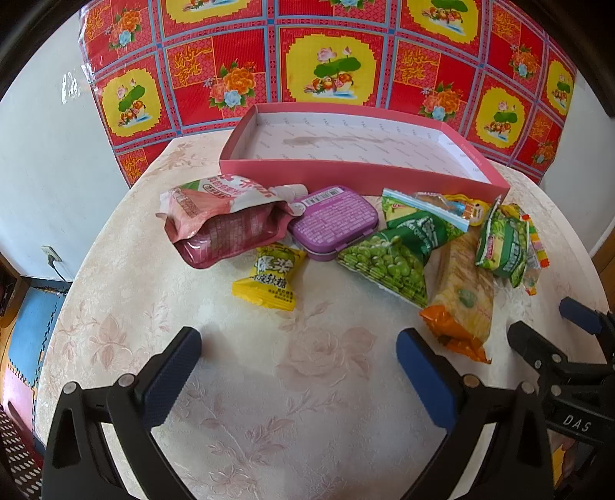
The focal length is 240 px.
What's the as-the-crow-flies distance from the point at (249, 225) to the point at (234, 144) (cm)? Reply in plain English. The distance is about 12.6 cm.
What's the as-the-crow-flies distance from the point at (210, 444) to the point at (344, 102) (cm)? Reply in plain English. The distance is about 36.6 cm.
What's the as-the-crow-flies distance from the point at (179, 367) to the point at (191, 451) (cm)? Reply in plain English. The distance is about 4.6 cm.
Can you tell how much farther the camera is from the point at (472, 125) than from the point at (234, 144) (cm)? Reply in plain English. The point at (472, 125) is 5.6 cm farther back.
